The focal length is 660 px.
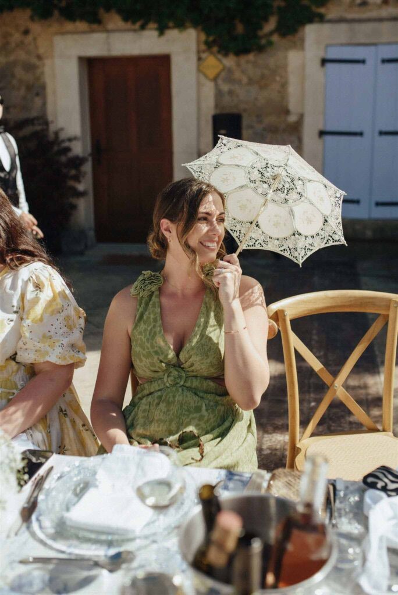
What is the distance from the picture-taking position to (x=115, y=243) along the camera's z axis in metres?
8.80

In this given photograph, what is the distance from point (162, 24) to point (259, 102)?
4.69 ft

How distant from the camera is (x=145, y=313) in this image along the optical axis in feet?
6.85

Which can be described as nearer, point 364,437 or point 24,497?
point 24,497

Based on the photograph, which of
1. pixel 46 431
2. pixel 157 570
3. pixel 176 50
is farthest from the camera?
pixel 176 50

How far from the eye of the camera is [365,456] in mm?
2229

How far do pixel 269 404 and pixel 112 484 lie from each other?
2623mm

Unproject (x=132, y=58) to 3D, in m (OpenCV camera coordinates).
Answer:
(-0.82, -2.95, 8.07)

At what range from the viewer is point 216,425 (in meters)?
2.01

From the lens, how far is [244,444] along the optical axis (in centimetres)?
205

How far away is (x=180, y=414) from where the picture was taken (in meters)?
1.98

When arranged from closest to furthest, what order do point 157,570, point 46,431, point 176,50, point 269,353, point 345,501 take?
point 157,570, point 345,501, point 46,431, point 269,353, point 176,50

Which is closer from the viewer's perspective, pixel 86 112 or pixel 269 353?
pixel 269 353

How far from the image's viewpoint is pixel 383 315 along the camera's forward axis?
91.8 inches

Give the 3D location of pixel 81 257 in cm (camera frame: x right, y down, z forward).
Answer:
(-146, -50, 817)

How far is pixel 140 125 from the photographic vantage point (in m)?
8.34

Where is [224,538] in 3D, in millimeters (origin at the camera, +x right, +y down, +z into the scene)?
(33, 316, 857)

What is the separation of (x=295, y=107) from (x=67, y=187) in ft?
9.71

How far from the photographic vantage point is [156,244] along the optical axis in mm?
2189

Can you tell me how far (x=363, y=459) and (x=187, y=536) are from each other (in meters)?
1.37

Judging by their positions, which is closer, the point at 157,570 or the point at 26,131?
the point at 157,570

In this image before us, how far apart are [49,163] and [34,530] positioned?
7.30m

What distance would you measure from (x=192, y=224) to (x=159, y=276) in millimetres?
256
